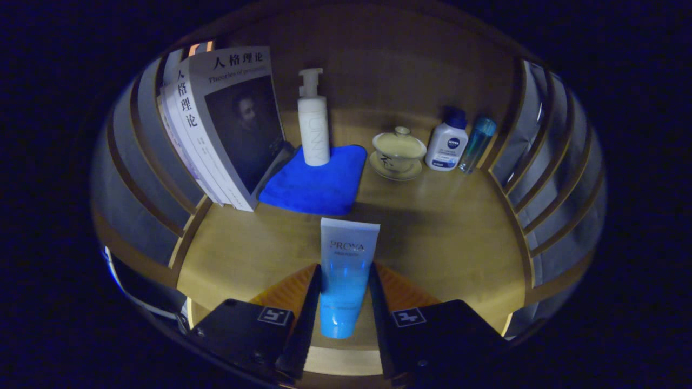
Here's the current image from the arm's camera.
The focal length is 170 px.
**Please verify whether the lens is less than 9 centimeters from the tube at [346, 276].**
nope

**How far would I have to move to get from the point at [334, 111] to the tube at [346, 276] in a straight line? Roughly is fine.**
approximately 0.25 meters

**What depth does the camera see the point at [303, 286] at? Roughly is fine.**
approximately 0.10 meters

